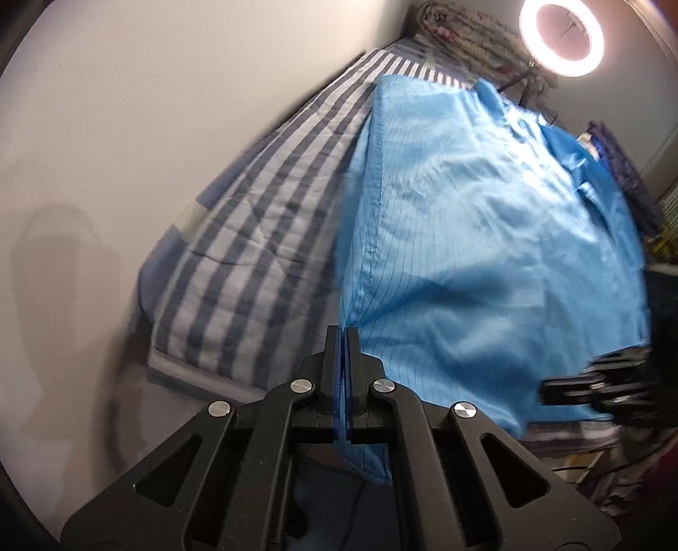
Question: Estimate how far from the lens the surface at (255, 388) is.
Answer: Roughly 5.7 inches.

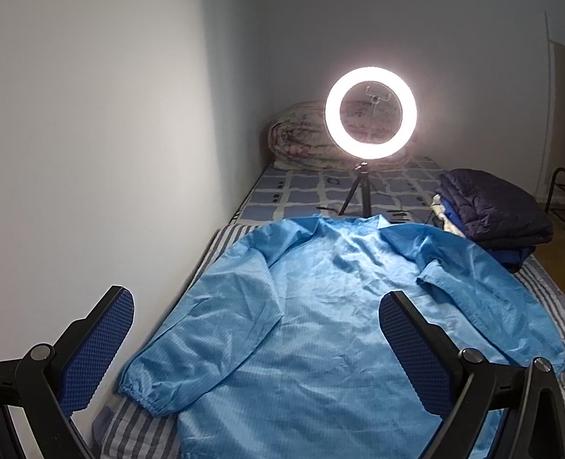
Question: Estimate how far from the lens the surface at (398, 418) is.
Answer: Roughly 13.5 inches.

